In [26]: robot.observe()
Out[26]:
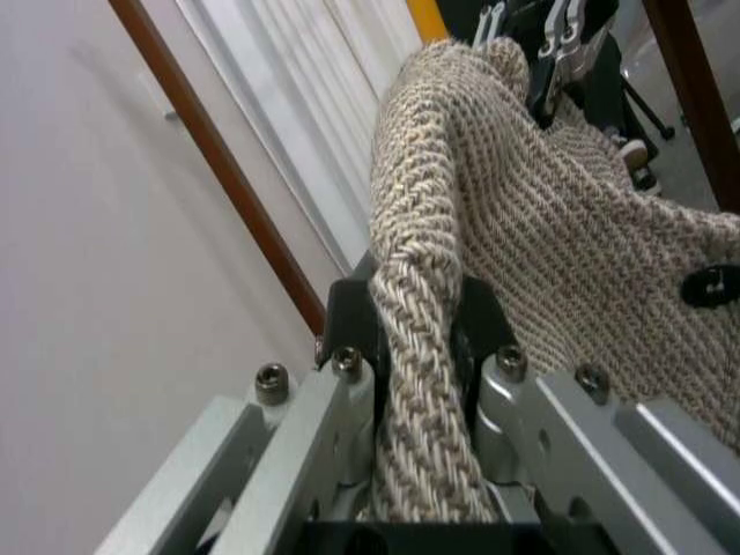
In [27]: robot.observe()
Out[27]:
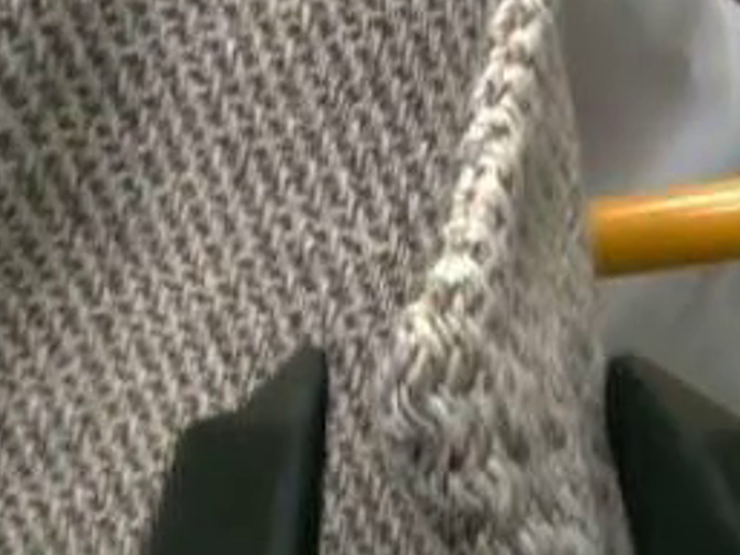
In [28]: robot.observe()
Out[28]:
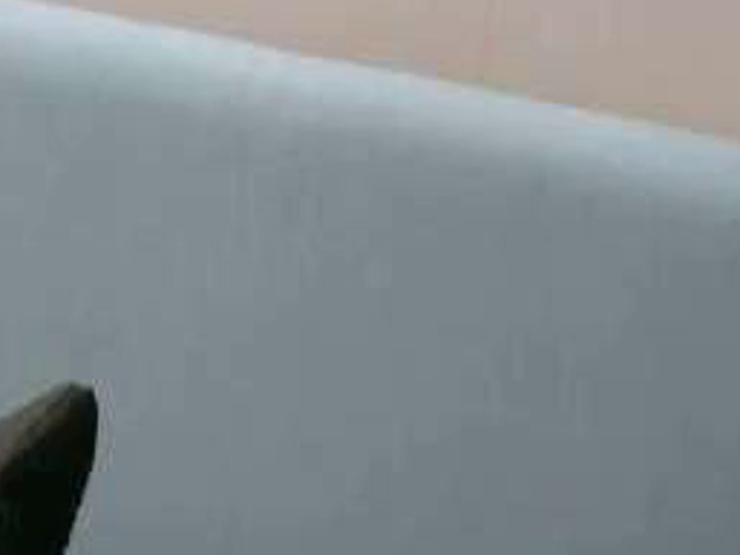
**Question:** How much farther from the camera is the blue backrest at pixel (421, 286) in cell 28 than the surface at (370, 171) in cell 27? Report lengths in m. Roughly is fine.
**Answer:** 0.27

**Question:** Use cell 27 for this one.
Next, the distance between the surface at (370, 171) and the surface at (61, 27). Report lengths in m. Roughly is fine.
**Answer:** 0.06

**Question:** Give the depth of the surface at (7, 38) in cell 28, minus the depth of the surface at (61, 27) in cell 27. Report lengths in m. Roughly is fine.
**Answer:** 0.26

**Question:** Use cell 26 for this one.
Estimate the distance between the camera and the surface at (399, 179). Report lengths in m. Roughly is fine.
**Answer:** 0.12

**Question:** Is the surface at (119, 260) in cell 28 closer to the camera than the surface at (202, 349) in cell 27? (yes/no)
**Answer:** No.

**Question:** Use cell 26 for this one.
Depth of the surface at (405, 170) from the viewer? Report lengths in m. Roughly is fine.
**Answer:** 0.12

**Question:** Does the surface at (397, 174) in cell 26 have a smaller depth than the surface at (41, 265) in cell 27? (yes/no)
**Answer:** Yes.

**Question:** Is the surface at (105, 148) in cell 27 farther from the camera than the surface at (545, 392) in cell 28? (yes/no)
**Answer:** No.

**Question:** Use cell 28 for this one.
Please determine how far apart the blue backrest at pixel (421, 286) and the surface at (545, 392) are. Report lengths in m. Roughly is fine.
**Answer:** 0.07

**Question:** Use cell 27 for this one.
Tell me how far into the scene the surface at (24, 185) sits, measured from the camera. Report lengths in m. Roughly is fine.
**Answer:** 0.18

